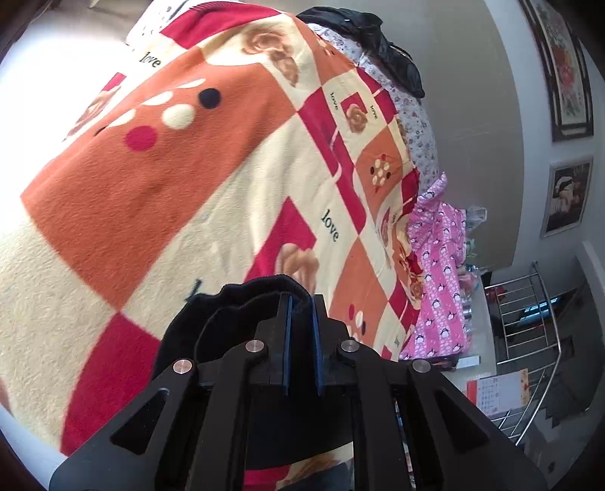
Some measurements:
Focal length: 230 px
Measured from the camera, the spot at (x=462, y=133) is 106cm away.
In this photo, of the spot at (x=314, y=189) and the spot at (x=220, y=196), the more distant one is the spot at (x=314, y=189).
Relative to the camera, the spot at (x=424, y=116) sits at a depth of 88cm.
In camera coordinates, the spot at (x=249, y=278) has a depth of 24cm.
